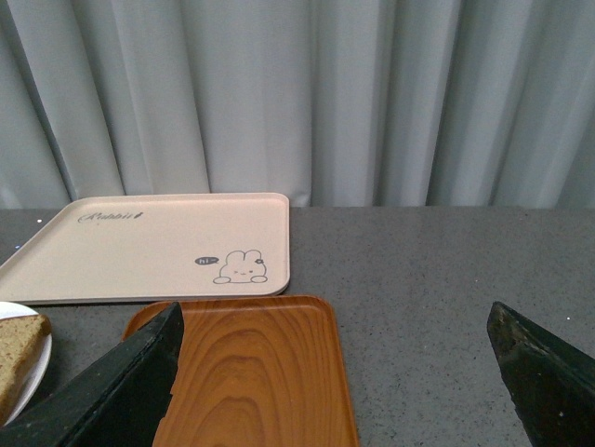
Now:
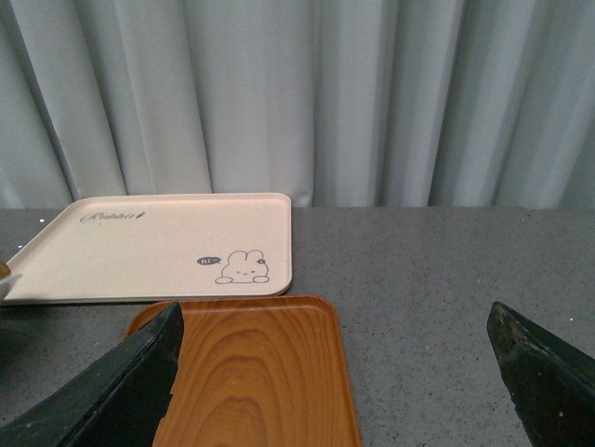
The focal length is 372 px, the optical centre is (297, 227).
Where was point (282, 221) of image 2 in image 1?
[280, 221]
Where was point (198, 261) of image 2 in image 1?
[196, 261]
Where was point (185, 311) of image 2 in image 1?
[184, 311]
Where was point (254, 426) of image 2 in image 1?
[252, 426]
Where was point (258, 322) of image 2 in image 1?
[256, 322]
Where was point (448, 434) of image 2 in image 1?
[446, 433]
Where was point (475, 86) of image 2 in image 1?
[472, 85]
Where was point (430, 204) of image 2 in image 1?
[428, 203]
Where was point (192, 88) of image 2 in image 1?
[190, 88]
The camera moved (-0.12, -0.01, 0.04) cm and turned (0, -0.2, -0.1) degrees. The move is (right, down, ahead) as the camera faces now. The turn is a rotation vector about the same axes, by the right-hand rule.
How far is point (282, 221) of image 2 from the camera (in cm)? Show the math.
Same point in image 1: (280, 221)
Lens distortion: small
Without the rotation = (280, 221) rotated by (0, 0.2, 0.1) degrees = (281, 221)
Disparity in x = 281 - 282 = -1 px, too small to triangulate
Depth ≈ 60.2 cm
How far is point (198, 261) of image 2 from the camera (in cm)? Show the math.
Same point in image 1: (196, 261)
Lens distortion: small
Without the rotation = (196, 261) rotated by (0, 0.2, 0.1) degrees = (197, 261)
Disparity in x = 197 - 198 = -1 px, too small to triangulate
Depth ≈ 51.4 cm
